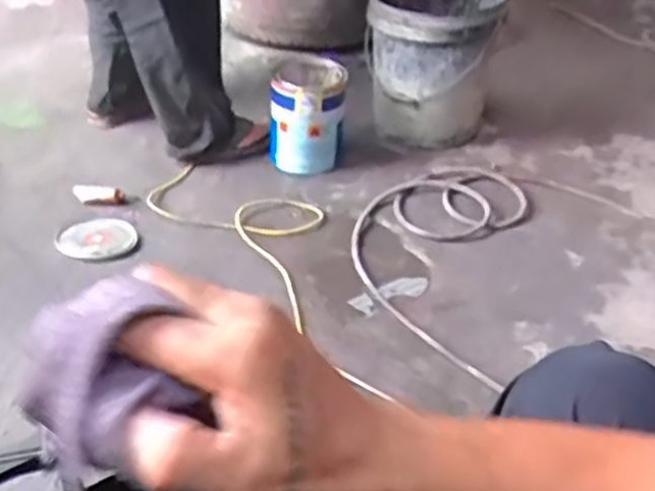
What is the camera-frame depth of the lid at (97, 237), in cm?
150.4
